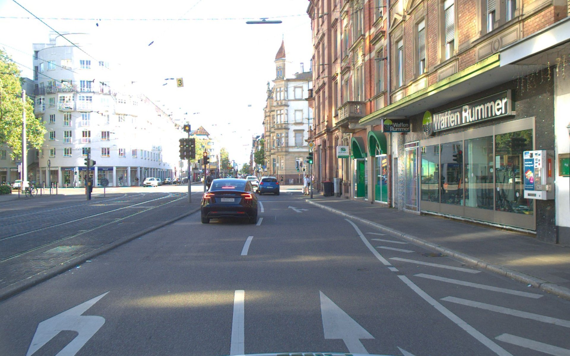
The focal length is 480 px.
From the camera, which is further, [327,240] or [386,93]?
[386,93]

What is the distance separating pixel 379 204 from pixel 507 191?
10.6m

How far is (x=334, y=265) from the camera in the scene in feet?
27.4

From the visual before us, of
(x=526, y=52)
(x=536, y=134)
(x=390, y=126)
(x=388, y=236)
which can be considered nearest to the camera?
(x=526, y=52)

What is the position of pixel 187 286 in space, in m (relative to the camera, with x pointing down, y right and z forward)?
(1.50, -1.44, 6.76)

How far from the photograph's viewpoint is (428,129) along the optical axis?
1663 centimetres

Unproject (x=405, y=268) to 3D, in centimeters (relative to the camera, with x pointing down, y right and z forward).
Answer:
(152, 198, 818)

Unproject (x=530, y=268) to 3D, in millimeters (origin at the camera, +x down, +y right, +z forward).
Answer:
(1454, 3924, 7816)

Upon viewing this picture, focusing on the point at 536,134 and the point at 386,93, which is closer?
the point at 536,134

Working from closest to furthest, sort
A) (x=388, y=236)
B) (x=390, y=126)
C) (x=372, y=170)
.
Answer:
(x=388, y=236) < (x=390, y=126) < (x=372, y=170)

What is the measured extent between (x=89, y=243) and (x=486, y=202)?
1115 centimetres

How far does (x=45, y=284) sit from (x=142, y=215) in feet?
39.3

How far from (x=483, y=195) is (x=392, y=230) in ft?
10.2

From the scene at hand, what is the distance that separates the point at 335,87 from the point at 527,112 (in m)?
24.9

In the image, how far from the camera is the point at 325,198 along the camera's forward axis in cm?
3235

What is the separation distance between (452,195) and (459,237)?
5.97m

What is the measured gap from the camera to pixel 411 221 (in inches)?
621

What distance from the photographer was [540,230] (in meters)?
10.9

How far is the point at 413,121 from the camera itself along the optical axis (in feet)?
61.4

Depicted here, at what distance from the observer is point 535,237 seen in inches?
438

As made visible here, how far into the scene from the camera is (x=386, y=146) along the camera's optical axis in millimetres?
22870

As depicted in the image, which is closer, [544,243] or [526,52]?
[526,52]

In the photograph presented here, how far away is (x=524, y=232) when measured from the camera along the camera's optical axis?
11.9 metres
